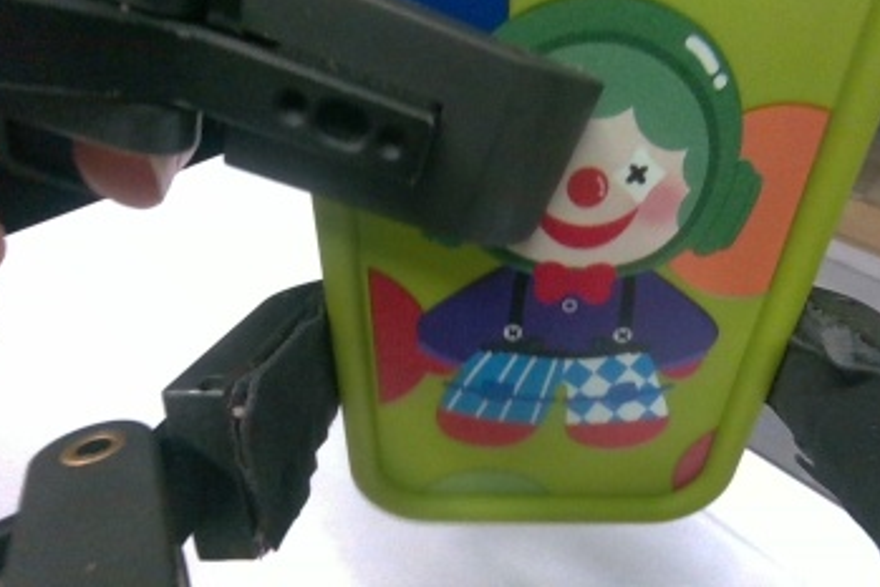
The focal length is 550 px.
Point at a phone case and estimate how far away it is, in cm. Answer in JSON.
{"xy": [555, 361], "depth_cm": 9.2}
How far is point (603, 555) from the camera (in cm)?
21.7
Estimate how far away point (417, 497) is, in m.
0.095
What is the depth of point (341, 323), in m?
0.080
